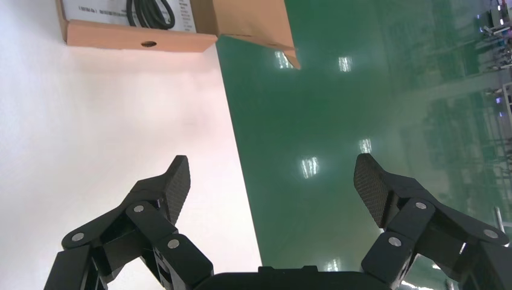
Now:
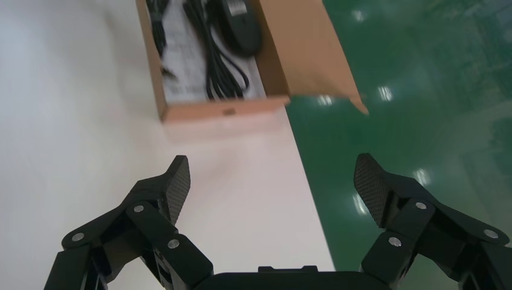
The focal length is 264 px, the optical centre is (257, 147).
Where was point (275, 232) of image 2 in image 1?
[191, 173]
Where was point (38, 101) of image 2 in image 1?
out of view
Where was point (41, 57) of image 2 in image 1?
out of view
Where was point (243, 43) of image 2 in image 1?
out of view
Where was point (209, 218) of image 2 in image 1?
[118, 153]
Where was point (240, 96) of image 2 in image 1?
[165, 30]
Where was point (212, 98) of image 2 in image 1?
[133, 24]
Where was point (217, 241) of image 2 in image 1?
[125, 177]
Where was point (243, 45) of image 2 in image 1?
out of view
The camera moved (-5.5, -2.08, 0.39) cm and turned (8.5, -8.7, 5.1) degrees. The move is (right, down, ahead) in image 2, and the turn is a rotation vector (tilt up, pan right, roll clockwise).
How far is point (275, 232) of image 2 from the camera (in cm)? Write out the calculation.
Match in image 1: (191, 173)
Lens distortion: small
With the camera's turn undone = (191, 173) rotated by (-8.5, 8.7, -5.1) degrees = (235, 216)
Parallax in x = 235 − 275 = -40 px
Pixels from centre = 235 − 257 = -22 px
Depth = (focal length × move right − pixels from centre × move ahead) ÷ parallax = (264 × (-5.5) − (-22) × 0.39) ÷ (-40) = (-1452 − (-8.58)) ÷ (-40) = -1443.42 ÷ (-40) = 36.1 cm
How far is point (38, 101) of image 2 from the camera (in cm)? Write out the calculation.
Match in image 1: out of view, so can't triangulate
Depth by eye ≈ 26.7 cm
